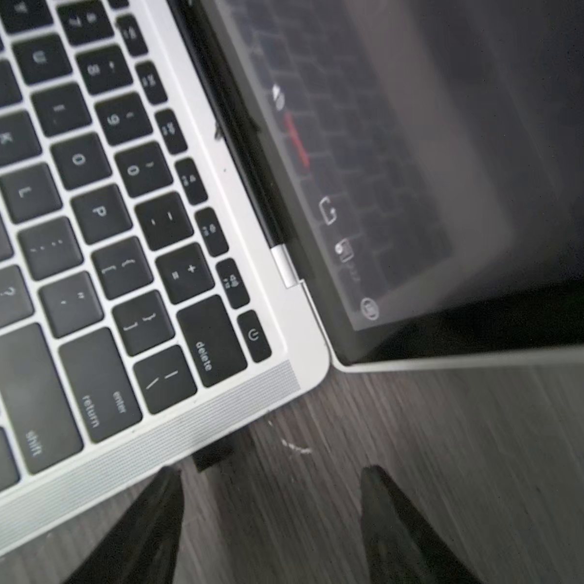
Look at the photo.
The receiver has a depth from the camera of 112 mm.
Laterally, the receiver lies away from the gripper tips by 19 mm left.
